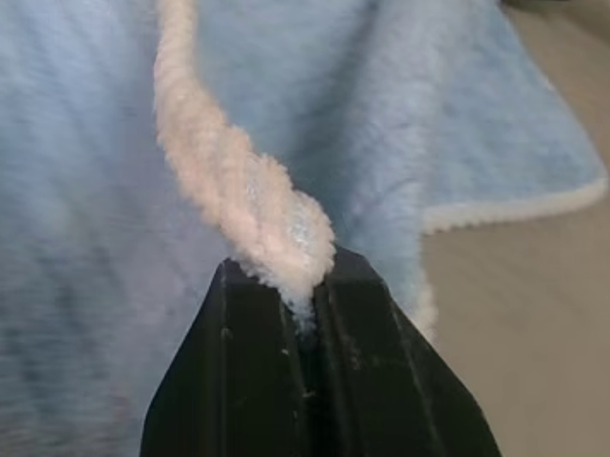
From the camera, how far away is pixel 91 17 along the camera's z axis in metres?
0.171

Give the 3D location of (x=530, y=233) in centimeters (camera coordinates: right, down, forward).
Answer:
(8.7, 0.2, 27.5)

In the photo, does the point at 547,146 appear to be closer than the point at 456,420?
No

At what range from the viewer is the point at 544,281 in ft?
0.865

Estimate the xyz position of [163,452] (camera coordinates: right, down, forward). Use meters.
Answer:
(-0.013, 0.021, 0.062)

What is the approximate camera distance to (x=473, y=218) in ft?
0.826

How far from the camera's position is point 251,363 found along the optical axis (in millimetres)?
67

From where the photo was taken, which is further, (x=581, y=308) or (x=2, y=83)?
(x=581, y=308)

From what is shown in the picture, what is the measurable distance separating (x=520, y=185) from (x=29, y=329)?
0.207m

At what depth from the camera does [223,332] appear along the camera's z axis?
70mm

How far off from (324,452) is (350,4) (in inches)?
8.73

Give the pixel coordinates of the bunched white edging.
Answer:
(204, 137)

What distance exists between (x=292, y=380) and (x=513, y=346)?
0.181 m

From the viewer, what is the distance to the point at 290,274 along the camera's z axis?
8.0cm

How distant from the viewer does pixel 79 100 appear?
159 mm

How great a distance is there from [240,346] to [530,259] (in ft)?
0.710

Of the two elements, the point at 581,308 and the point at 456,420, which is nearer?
the point at 456,420

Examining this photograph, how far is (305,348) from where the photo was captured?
76 mm
